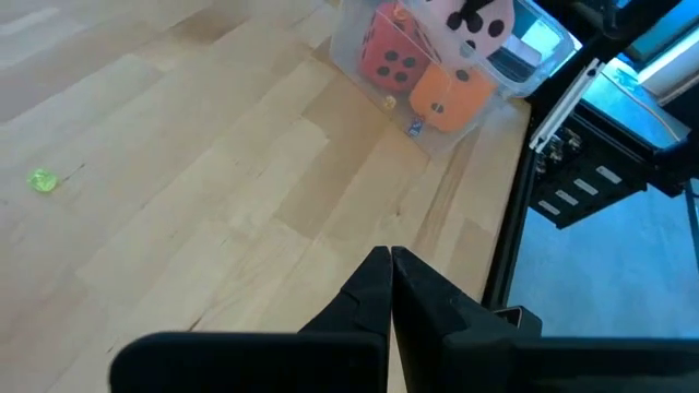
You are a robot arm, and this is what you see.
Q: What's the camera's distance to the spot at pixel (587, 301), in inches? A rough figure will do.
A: 62 in
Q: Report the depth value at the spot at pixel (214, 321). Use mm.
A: 294 mm
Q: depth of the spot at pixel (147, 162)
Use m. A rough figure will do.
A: 0.34 m
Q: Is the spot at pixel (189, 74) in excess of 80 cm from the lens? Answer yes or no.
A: No
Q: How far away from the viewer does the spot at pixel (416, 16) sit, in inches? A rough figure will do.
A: 15 in
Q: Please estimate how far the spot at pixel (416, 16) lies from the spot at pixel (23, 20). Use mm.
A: 403 mm
